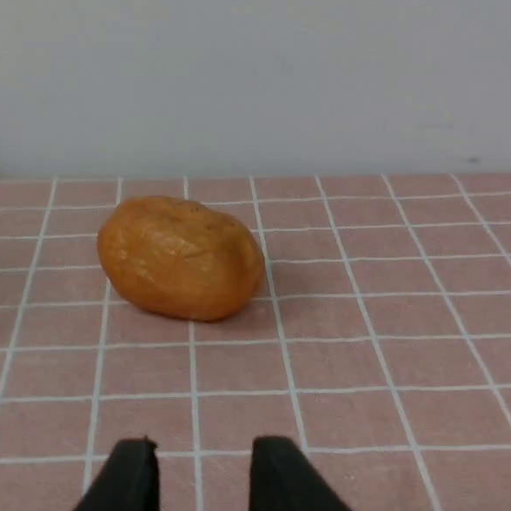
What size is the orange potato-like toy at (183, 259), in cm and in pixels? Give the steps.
True span ~ 9.3 cm
Endpoints: (97, 242), (262, 275)
Span in pixels = sqrt((262 - 97)**2 + (275 - 242)**2) = 168 px
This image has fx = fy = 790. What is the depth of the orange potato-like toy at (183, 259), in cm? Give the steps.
Distance = focal length * true span / span in pixels = 790 * 9.3 / 168 = 43.7 cm
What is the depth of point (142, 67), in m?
0.550
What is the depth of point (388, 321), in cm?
42.7
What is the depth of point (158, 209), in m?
0.427
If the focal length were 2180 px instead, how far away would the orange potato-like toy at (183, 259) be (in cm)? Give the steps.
Distance = focal length * true span / span in pixels = 2180 * 9.3 / 168 = 120.7 cm
